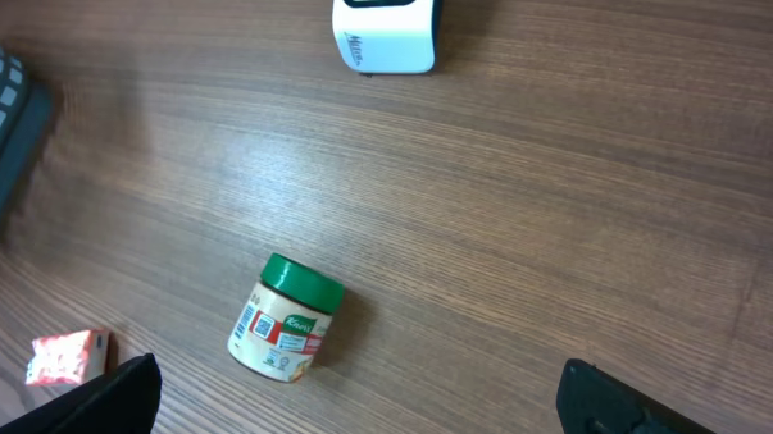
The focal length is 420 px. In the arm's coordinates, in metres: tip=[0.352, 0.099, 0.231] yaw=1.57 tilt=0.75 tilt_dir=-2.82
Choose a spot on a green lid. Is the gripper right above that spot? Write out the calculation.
Green lid: pixel (287, 277)
Going straight down, the gripper lands at: (448, 355)
Offset right in the picture ≈ -0.107 m
Offset up in the picture ≈ 0.054 m
Picture right, in the arm's axes = (cos(yaw), sin(yaw)) = (cos(1.57), sin(1.57)) = (0.001, 1.000)
Picture up, in the arm's axes = (-sin(yaw), cos(yaw)) = (-1.000, 0.001)
Move = offset right · picture right + offset up · picture up = -0.107 · (0.001, 1.000) + 0.054 · (-1.000, 0.001) = (-0.054, -0.107) m
New position = tip + move = (0.352, 0.099) + (-0.054, -0.107) = (0.298, -0.008) m
Distance to move = √((-0.054)² + (-0.107)²) = 0.120 m
Lined up (within 0.02 m)? 0.120 ≥ 0.02, so no
